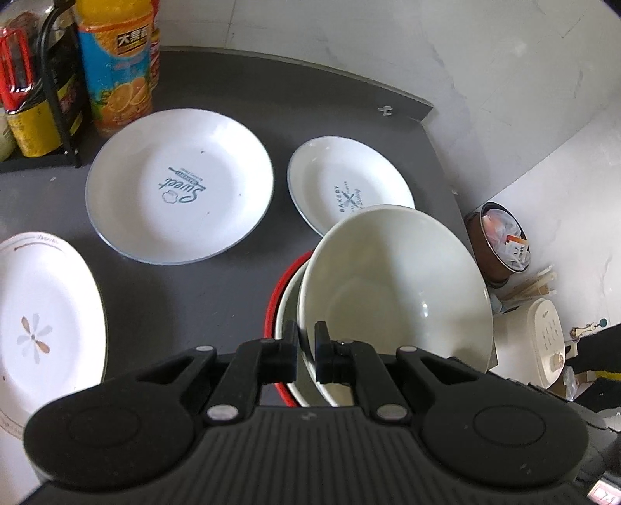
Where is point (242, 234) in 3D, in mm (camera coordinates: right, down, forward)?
(-58, -22, 268)

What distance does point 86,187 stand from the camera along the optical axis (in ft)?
0.733

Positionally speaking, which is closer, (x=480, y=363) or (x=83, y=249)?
(x=480, y=363)

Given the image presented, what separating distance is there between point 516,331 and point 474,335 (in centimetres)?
44.8

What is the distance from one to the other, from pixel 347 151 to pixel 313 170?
6.2 centimetres

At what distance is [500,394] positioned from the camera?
5.7cm

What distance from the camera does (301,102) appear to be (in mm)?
425

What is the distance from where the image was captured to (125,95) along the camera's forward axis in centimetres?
23.6

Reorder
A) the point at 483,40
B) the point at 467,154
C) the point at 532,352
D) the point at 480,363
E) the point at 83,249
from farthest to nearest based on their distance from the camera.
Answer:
1. the point at 467,154
2. the point at 532,352
3. the point at 483,40
4. the point at 83,249
5. the point at 480,363

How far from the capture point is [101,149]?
0.793 ft

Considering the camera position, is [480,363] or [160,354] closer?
[480,363]

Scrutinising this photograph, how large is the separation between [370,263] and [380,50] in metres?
0.412

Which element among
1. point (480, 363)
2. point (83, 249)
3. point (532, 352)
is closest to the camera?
point (480, 363)

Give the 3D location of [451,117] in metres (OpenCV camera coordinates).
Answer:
(0.338, -0.322, 0.545)

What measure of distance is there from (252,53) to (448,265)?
0.422 m

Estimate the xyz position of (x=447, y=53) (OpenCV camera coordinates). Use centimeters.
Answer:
(26.2, -37.6, 38.4)

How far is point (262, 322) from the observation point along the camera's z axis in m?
0.277

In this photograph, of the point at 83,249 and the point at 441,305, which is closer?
the point at 441,305

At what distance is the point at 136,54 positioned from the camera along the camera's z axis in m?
0.203

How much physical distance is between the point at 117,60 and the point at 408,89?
1.641 ft

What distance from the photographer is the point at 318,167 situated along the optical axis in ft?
1.187

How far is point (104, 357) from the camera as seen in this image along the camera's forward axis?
0.600 feet

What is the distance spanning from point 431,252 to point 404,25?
1.334 feet
